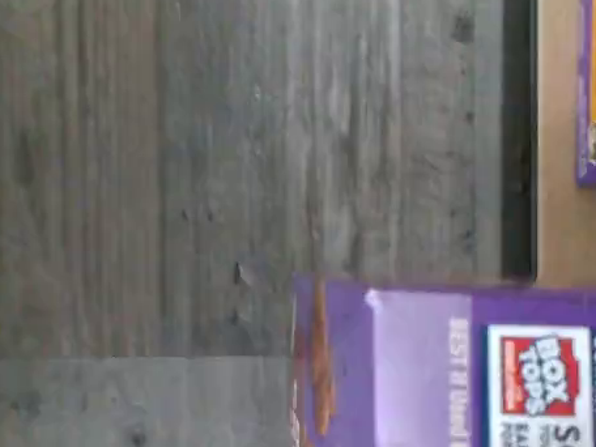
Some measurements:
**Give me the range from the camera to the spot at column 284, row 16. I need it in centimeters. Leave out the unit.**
51.2

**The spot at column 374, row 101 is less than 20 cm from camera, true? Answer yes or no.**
No

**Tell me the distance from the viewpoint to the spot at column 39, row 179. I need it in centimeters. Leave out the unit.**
49.1

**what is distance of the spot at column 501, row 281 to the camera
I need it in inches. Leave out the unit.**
20.3

